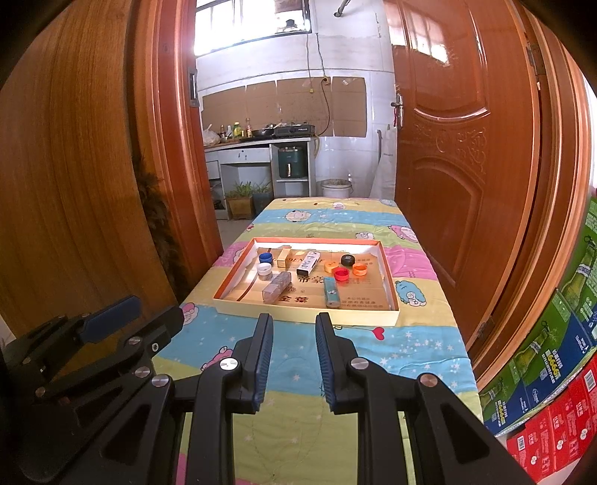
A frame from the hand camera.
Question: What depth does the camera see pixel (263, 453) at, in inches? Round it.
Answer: 7 inches.

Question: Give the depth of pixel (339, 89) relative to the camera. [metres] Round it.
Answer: Pixel (339, 89) sits about 1.77 metres away.

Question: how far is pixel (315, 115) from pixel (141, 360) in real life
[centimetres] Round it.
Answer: Around 242 centimetres, point to point.

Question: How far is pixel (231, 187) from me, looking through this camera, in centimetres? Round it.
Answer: Roughly 216 centimetres from the viewpoint.

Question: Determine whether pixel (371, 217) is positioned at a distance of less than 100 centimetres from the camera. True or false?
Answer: True

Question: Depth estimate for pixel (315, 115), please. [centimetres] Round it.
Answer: Maybe 196 centimetres.

